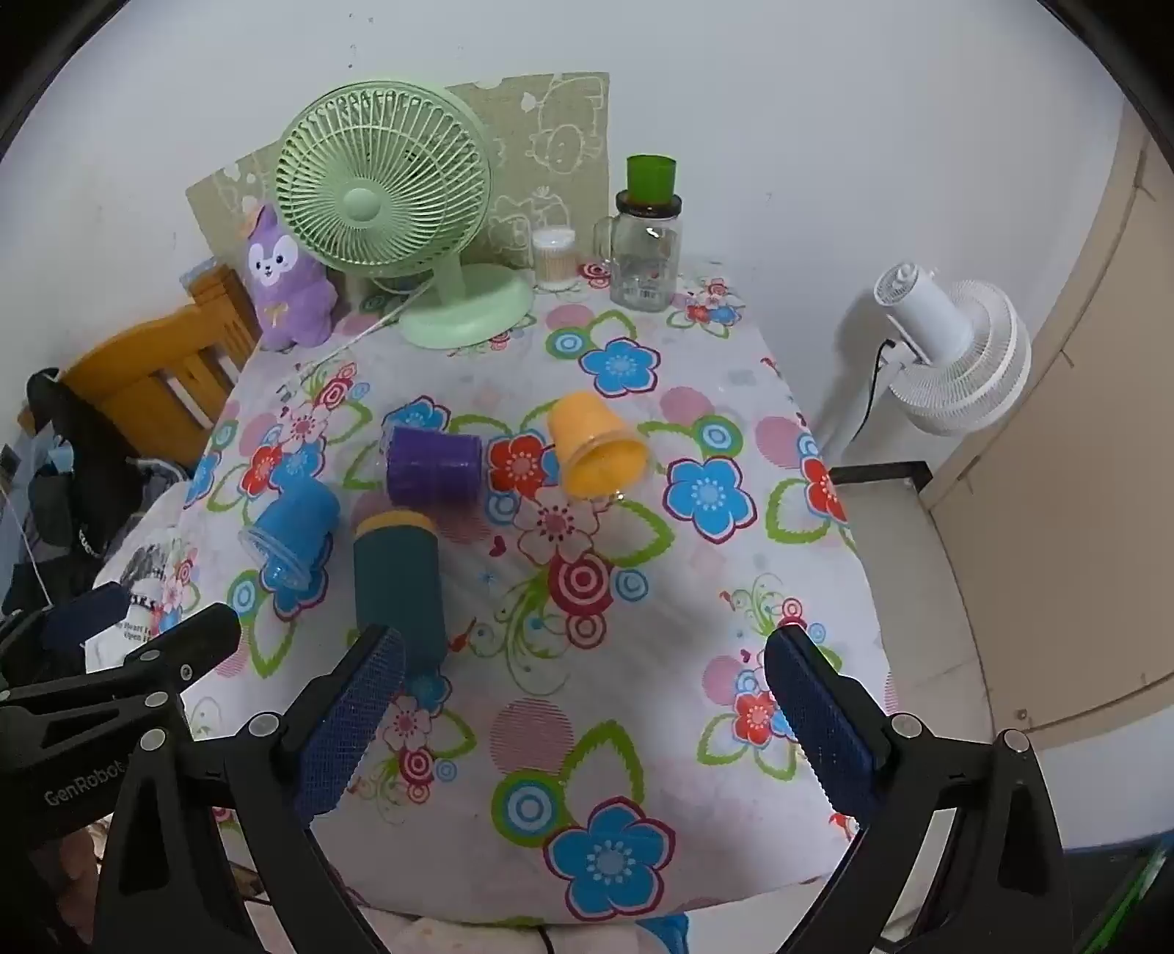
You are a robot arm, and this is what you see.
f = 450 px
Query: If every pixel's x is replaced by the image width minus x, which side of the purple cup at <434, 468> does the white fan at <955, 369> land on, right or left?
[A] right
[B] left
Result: B
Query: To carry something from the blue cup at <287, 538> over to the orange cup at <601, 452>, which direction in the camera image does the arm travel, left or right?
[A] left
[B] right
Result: B
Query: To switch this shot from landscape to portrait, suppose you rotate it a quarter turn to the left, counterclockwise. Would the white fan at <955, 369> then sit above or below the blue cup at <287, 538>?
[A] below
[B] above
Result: B
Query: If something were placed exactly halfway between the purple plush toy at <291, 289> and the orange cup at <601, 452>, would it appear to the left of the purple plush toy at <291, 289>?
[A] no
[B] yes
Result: A
